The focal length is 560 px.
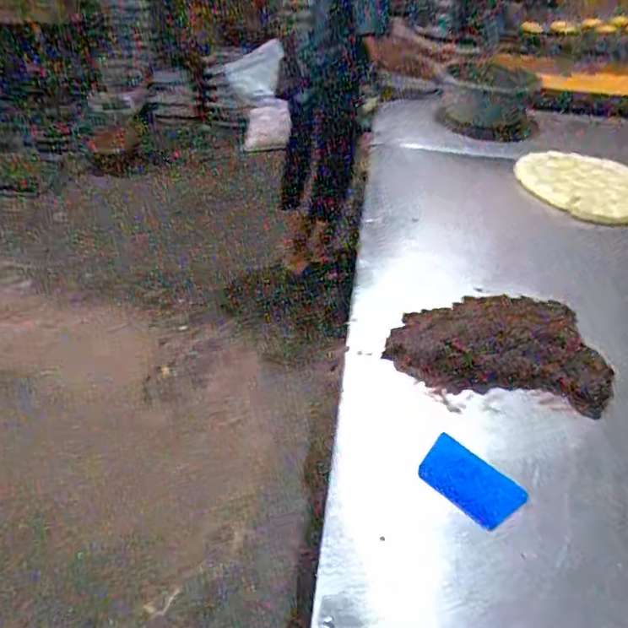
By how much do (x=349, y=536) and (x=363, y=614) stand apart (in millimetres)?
77

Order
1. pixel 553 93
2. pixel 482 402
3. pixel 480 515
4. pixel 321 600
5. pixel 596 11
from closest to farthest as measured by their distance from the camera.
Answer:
pixel 321 600
pixel 480 515
pixel 482 402
pixel 596 11
pixel 553 93

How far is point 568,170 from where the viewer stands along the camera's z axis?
1.262 metres

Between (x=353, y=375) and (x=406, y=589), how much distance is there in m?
0.292

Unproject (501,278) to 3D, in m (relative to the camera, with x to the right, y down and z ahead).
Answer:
(0.426, -0.079, 1.264)

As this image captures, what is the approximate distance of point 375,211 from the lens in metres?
1.110

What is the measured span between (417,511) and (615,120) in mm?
1028

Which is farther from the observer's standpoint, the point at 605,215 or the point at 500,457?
the point at 605,215

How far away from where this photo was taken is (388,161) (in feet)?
3.531

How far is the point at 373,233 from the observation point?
1142 millimetres

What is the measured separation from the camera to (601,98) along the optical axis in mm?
1219

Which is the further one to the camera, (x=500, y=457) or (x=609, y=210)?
(x=609, y=210)

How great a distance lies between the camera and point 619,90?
1.222m

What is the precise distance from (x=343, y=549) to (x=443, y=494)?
157 mm

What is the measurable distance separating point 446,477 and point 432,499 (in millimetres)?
39

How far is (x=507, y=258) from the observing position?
4.203 feet

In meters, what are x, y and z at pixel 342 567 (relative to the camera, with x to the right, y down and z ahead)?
(0.030, 0.269, 0.590)

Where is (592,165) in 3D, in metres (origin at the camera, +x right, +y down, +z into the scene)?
(0.617, -0.328, 1.234)

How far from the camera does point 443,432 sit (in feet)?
2.429

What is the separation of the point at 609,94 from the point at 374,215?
61.0 centimetres

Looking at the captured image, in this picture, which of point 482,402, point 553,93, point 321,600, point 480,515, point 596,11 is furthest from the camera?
point 553,93

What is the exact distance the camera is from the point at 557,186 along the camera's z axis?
125.7 cm

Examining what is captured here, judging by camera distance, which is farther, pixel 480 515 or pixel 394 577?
pixel 480 515
